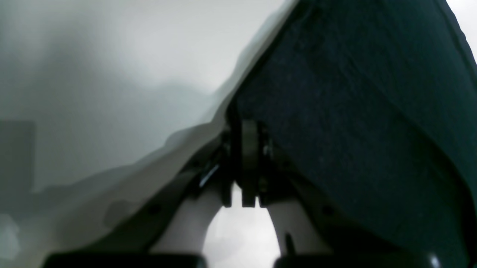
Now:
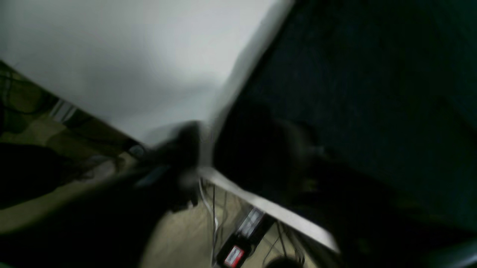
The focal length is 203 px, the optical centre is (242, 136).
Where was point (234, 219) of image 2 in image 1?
out of view
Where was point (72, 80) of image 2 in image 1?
out of view
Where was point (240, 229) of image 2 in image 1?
out of view
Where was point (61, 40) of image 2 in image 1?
out of view
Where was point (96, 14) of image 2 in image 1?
out of view
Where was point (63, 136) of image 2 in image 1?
out of view
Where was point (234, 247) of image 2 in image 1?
out of view
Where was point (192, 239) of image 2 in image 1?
out of view
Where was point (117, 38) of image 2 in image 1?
out of view
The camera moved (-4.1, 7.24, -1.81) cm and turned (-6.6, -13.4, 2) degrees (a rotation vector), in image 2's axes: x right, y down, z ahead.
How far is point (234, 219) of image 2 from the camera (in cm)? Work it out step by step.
Same point in image 1: out of view, so can't triangulate
Estimated depth ≈ 91.2 cm
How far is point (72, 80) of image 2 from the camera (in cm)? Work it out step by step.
Same point in image 1: out of view, so can't triangulate
Estimated depth ≈ 11.4 cm
